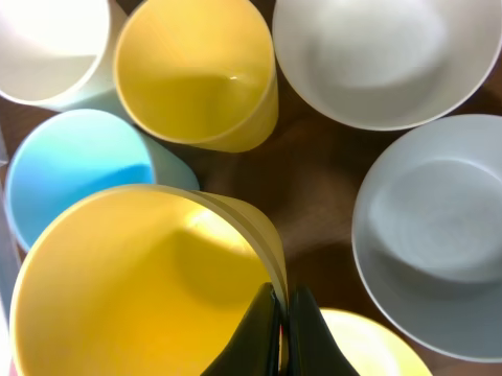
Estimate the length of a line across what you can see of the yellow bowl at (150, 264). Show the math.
Real span ≈ 7.4 cm
Edge pixels: (16, 281), (284, 278)
Span in pixels = √((284 - 16)² + (281 - 278)²) = 268 px
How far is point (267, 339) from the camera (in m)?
0.064
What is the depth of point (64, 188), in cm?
18.6
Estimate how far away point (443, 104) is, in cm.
17.7
